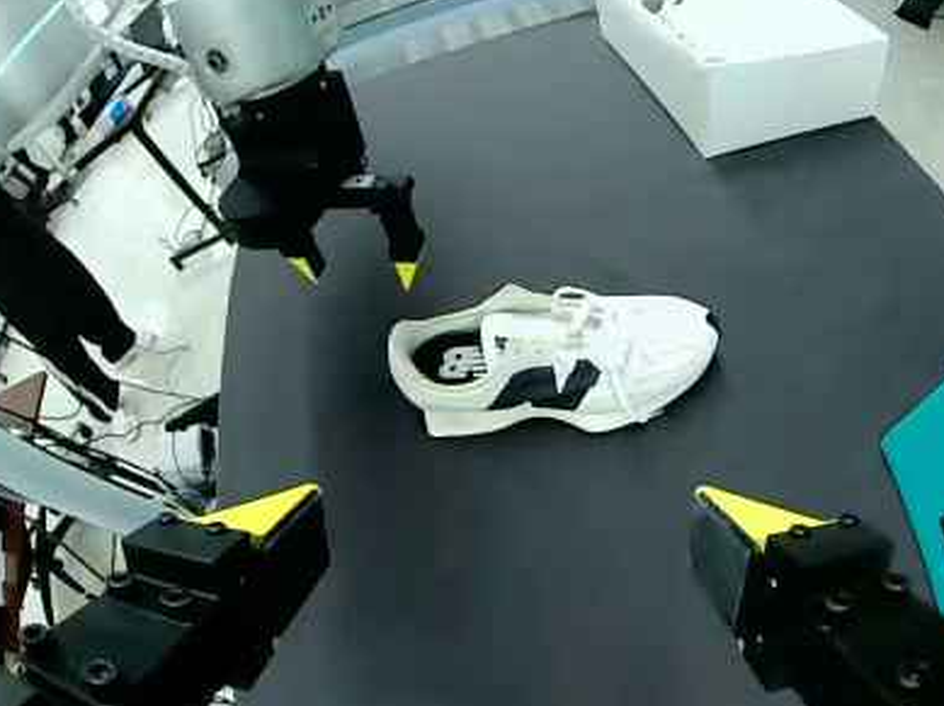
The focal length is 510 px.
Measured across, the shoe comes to 112mm.
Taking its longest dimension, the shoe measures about 280mm.
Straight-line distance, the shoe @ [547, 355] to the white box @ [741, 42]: 611mm.
